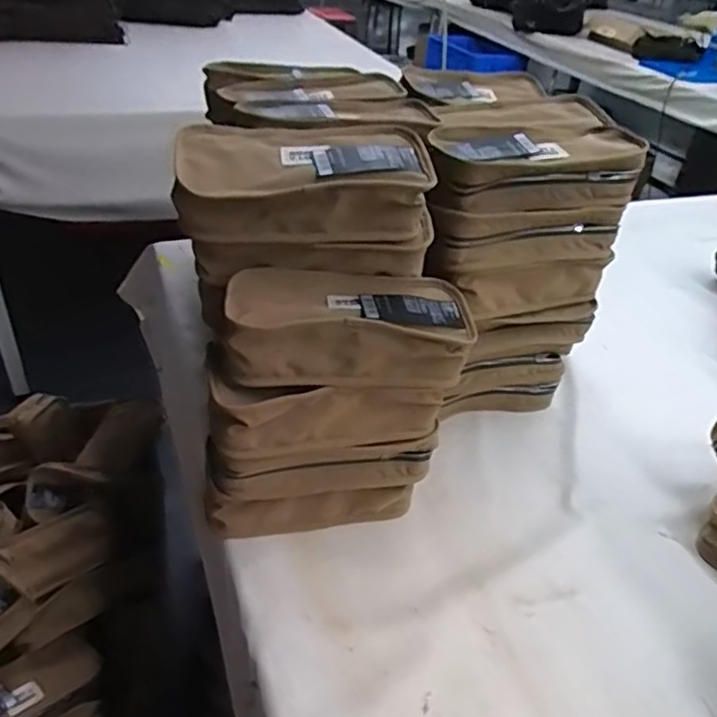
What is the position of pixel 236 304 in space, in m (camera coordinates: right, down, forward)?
(-0.091, -0.040, 0.461)

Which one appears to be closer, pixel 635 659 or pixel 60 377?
pixel 635 659

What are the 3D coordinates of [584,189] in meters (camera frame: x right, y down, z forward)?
(0.202, -0.150, 0.553)

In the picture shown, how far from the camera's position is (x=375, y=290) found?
0.51 meters

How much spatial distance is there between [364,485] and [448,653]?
149 millimetres

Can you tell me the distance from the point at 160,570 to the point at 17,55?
1.83 m

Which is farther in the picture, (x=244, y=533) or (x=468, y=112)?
(x=468, y=112)

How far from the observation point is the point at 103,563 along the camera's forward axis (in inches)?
33.66

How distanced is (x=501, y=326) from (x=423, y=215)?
0.518 feet

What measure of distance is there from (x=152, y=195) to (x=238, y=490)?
1199 millimetres

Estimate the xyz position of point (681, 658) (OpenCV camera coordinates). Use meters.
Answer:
(0.257, 0.239, 0.478)

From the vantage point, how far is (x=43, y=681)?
74.7cm

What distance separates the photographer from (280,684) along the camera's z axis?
0.43 meters

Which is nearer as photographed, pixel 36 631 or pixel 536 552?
pixel 536 552

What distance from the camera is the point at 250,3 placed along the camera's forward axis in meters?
2.46

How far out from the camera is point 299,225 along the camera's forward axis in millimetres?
473

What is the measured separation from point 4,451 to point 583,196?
1.05m

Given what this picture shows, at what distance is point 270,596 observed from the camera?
1.589 feet

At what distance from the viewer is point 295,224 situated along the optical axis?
1.551 feet

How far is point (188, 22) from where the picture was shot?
230.9cm

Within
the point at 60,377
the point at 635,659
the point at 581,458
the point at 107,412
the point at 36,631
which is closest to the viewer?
the point at 635,659

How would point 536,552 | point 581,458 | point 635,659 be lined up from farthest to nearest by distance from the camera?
point 581,458 > point 536,552 > point 635,659

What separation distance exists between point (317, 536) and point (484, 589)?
150 mm
